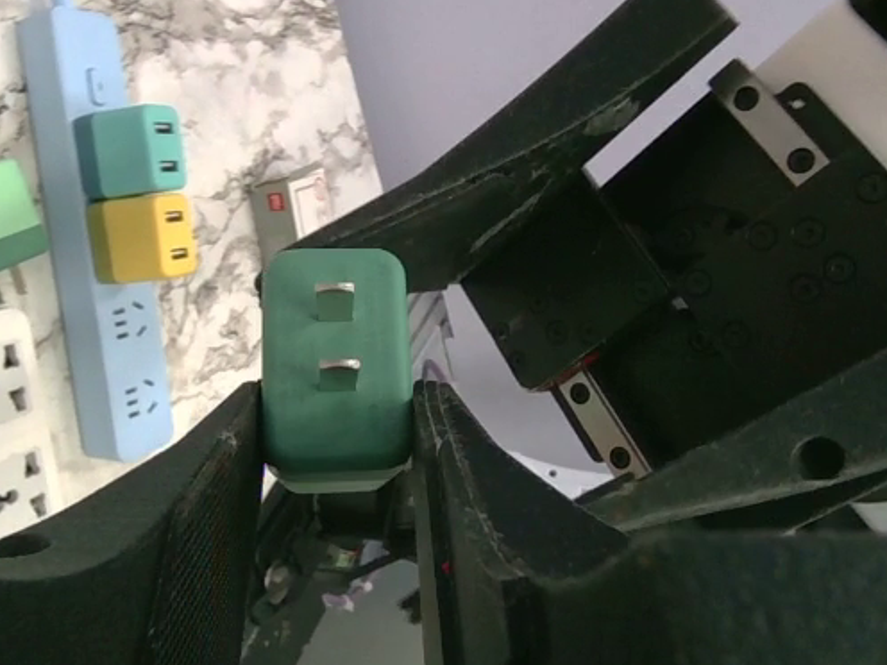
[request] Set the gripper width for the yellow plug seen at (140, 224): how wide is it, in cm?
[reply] 4.9 cm.
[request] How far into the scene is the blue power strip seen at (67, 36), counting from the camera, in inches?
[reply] 14.7 in.
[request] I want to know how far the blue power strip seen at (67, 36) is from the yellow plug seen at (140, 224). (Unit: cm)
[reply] 10.0 cm.
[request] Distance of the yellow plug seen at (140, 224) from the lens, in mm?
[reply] 366 mm.
